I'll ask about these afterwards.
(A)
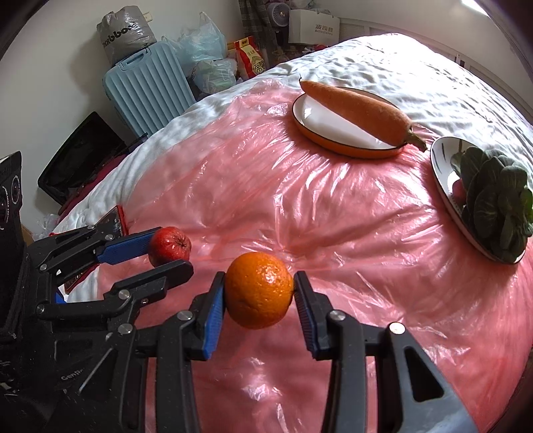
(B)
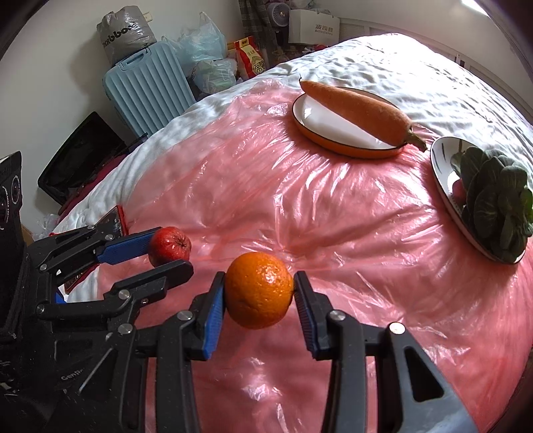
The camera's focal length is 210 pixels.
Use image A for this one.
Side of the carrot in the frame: right.
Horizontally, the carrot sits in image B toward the right.
